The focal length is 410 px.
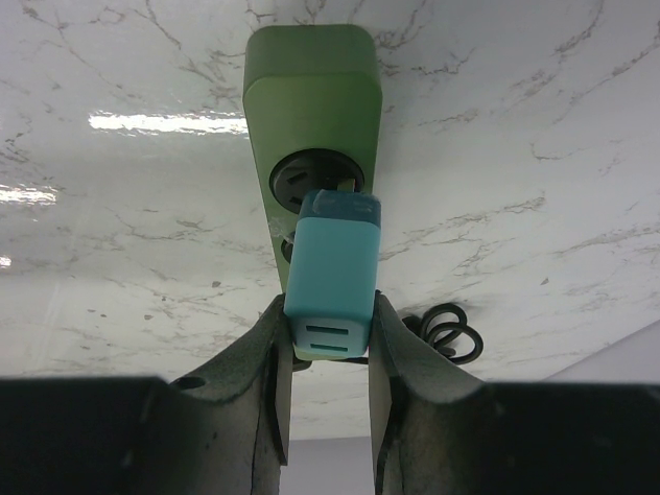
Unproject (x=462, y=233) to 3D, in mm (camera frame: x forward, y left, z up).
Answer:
(252, -82, 9)

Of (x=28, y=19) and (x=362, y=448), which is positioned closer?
(x=28, y=19)

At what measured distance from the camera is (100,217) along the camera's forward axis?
22.2cm

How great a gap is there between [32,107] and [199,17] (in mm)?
81

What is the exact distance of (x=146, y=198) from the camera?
21.1 centimetres

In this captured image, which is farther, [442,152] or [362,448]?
[362,448]

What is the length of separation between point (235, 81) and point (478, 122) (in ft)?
0.34

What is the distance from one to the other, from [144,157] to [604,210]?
0.25 metres

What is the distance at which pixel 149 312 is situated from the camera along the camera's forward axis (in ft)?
1.07

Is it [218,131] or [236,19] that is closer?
[236,19]

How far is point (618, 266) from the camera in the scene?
0.982 feet

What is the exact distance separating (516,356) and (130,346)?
0.42 meters

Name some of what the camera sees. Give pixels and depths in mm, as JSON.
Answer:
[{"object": "green power strip", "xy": [310, 80], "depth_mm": 125}, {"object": "teal plug", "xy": [333, 270], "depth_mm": 119}]

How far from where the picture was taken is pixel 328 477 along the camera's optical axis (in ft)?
3.27

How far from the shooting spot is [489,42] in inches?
5.76

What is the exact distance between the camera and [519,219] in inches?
9.54

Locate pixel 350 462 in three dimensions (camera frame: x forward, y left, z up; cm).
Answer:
(101.8, -5.1, -53.8)

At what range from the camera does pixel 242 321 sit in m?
0.35
